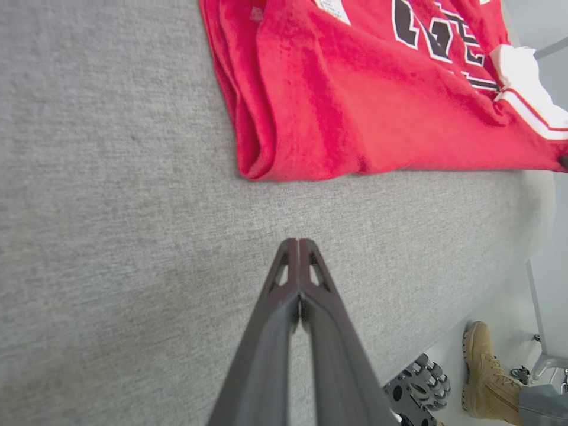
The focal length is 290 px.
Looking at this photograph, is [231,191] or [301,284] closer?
[301,284]

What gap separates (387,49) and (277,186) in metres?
0.111

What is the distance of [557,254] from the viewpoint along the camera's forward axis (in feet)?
3.045

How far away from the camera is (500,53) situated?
0.260 metres

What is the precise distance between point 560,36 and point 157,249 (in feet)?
4.397

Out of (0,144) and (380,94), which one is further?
(380,94)

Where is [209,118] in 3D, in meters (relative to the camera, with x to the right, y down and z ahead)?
(-0.031, -0.039, 0.123)

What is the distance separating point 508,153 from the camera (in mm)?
263

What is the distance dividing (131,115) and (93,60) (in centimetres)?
2.1

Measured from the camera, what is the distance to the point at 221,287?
0.397ft

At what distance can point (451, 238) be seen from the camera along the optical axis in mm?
233

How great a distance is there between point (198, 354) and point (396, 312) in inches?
5.11

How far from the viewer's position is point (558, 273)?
3.070ft

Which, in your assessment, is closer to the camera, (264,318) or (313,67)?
(264,318)

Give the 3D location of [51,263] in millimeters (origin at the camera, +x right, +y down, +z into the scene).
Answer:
(-71, 16, 91)

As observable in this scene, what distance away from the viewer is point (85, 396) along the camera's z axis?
0.092 metres

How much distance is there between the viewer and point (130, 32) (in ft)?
0.363
